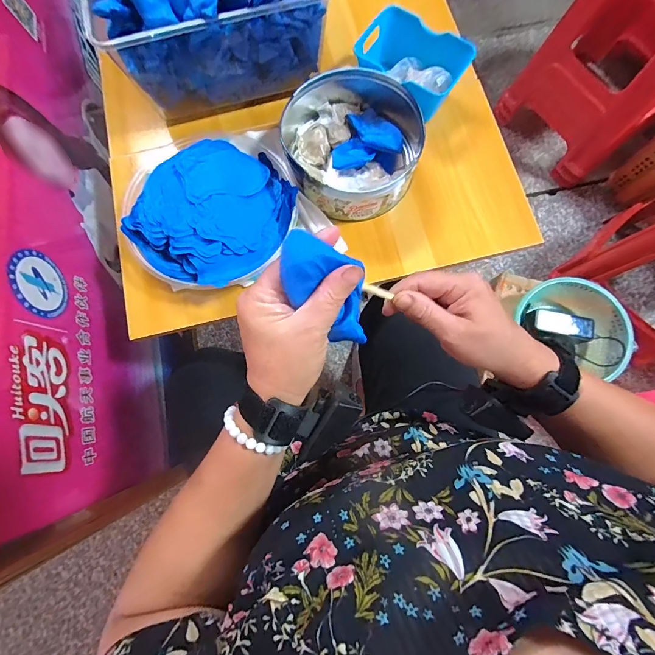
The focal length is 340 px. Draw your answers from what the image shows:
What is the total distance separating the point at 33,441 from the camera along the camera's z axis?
38.7 cm

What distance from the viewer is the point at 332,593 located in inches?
7.09

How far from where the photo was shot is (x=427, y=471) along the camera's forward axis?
24.8 cm

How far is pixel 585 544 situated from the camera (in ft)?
0.616

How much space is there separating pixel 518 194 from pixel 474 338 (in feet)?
1.134

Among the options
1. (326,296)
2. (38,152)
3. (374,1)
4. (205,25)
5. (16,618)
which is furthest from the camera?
(16,618)

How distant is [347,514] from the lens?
222mm

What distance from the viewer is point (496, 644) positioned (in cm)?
14.8

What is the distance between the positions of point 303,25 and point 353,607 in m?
0.600

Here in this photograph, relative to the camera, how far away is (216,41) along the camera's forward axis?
42.7 centimetres

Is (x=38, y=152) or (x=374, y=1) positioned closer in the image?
(x=38, y=152)

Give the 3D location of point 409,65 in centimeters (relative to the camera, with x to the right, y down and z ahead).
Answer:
(12.5, -39.9, 51.6)

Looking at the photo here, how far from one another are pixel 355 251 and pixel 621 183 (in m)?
0.939

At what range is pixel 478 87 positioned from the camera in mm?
527

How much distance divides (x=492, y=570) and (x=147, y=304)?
1.559ft

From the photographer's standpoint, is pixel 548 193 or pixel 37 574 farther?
pixel 548 193

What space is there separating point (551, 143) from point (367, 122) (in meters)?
0.829

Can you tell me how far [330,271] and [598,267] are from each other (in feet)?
2.972

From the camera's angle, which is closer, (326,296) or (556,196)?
(326,296)

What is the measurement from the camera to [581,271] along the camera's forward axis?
0.880 metres

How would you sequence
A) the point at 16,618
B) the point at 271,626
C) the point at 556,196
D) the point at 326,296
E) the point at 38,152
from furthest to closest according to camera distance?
the point at 556,196, the point at 16,618, the point at 38,152, the point at 326,296, the point at 271,626

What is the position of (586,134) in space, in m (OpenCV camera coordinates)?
(0.675, -0.502, 0.882)

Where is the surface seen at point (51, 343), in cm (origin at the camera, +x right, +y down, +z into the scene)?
(-35.9, 2.1, 44.0)
